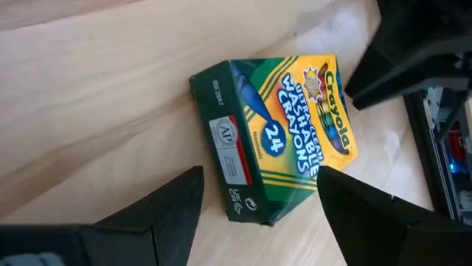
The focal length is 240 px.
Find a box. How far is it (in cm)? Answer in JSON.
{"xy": [271, 100], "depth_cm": 10.6}
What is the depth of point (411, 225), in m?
0.057
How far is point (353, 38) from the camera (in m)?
0.245
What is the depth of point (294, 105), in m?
0.117
